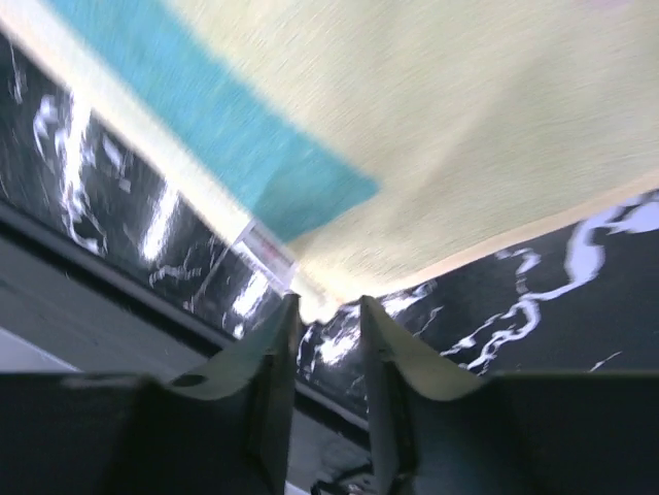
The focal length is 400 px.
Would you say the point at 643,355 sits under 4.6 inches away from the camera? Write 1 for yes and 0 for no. 0
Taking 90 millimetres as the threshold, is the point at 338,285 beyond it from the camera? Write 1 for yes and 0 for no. 1
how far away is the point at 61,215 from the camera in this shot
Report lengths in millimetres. Approx. 229 millimetres.
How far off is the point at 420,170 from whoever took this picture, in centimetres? Approx. 15.4 centimetres.
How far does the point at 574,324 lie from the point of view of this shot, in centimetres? Approx. 18.3 centimetres.
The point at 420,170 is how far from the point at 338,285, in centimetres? Approx. 7.0 centimetres.
